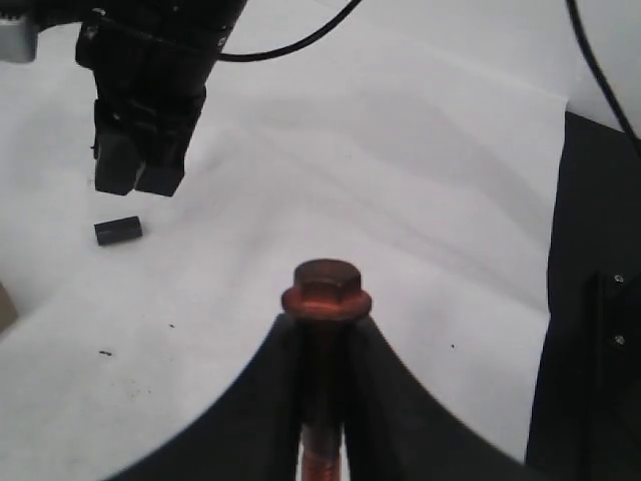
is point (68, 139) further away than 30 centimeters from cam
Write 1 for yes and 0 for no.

1

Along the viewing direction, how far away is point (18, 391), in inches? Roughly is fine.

It's 13 inches away.

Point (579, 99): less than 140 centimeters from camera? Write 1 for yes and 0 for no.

1

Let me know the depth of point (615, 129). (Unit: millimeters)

I'd say 616 millimeters.

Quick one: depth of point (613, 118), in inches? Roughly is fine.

I'd say 24 inches.

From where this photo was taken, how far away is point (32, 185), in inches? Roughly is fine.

Close to 17 inches.

